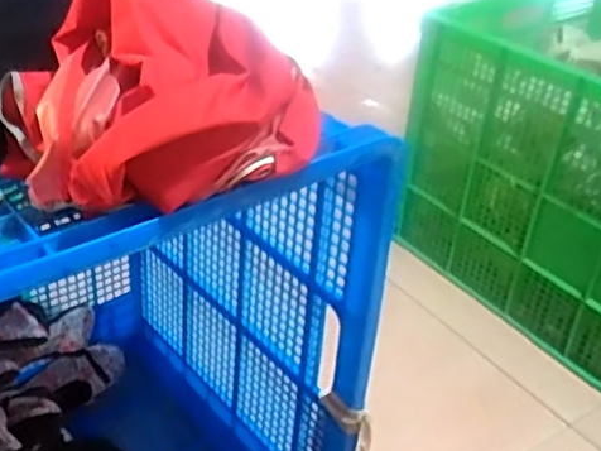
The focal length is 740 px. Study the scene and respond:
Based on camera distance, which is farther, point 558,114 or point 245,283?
point 558,114

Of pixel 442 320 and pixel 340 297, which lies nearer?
pixel 340 297

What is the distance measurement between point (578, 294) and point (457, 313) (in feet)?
0.725

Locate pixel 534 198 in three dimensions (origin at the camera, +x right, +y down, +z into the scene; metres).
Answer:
(0.447, -0.054, 1.503)

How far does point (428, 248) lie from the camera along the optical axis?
176.8cm

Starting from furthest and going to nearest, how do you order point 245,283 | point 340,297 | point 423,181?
point 423,181
point 245,283
point 340,297

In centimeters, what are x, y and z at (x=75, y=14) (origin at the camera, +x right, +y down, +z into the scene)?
(-21.1, -19.7, 66.7)

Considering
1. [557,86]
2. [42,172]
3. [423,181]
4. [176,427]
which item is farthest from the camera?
[423,181]

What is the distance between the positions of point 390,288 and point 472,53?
50.3cm

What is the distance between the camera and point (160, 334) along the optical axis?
1.310m

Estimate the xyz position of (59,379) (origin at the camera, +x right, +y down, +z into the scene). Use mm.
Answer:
(-390, 249, 1175)

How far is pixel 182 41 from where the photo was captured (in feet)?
2.195

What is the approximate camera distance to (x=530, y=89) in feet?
4.770

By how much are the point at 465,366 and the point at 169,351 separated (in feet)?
1.891

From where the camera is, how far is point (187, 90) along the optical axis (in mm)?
587

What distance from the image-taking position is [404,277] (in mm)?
1572

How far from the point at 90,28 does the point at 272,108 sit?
0.189m

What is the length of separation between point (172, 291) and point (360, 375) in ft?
1.455

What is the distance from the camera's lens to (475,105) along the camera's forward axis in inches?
60.89

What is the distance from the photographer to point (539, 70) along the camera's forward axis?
4.632ft

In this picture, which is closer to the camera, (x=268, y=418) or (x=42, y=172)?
(x=42, y=172)

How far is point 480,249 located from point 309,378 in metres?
0.758

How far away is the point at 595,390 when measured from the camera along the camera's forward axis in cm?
143.6
